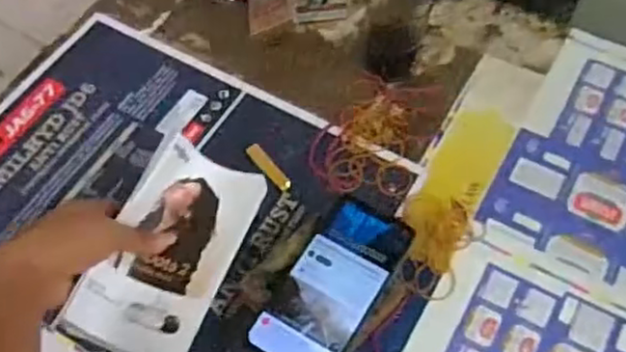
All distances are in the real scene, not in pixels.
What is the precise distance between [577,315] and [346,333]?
21.0 cm

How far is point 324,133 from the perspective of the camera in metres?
0.690

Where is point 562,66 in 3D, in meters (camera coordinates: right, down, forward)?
(0.265, -0.117, 0.741)

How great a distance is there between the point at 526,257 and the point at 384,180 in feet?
0.478

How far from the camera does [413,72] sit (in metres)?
0.726

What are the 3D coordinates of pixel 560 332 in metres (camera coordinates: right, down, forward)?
(0.209, 0.132, 0.589)

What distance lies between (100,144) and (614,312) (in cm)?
50.4

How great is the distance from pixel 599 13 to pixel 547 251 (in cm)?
31.2

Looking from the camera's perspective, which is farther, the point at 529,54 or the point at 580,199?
the point at 529,54

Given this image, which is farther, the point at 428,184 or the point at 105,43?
the point at 105,43

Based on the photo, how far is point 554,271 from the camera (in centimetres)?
61.8

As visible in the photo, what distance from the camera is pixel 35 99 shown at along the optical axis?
2.347 feet

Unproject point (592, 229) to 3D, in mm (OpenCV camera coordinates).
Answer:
(255, 48, 636)

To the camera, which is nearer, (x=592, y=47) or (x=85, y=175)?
(x=85, y=175)

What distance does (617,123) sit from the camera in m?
0.700

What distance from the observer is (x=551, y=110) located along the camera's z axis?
711 mm

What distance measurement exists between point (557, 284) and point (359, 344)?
7.37 inches

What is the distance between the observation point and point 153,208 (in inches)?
22.33

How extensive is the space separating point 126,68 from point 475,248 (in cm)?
41.1

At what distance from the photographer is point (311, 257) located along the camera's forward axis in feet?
1.850

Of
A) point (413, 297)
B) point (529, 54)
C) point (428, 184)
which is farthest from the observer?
point (529, 54)

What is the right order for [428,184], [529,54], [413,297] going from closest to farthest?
[413,297] < [428,184] < [529,54]

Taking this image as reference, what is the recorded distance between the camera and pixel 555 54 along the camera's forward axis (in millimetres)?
751
